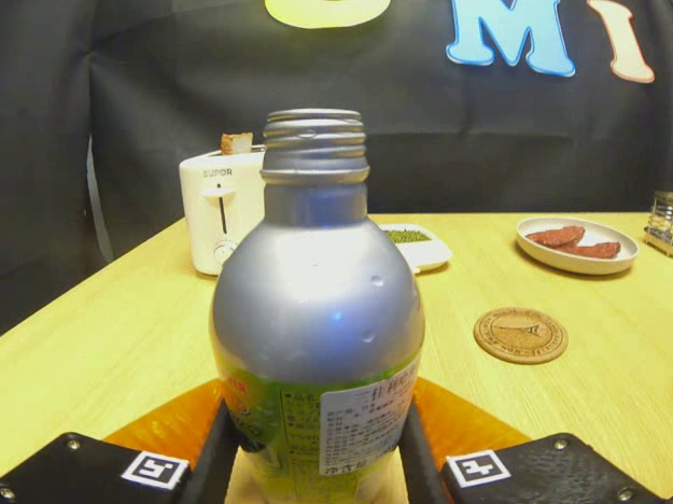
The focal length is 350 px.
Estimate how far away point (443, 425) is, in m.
0.094
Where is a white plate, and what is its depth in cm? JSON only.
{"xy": [599, 234], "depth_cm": 45.9}
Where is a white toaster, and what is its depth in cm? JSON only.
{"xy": [221, 177], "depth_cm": 36.2}
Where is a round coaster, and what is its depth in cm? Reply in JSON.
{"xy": [518, 333], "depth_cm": 27.6}
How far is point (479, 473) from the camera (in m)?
0.061
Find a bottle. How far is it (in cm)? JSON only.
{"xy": [317, 317], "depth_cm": 7.8}
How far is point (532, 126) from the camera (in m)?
0.655
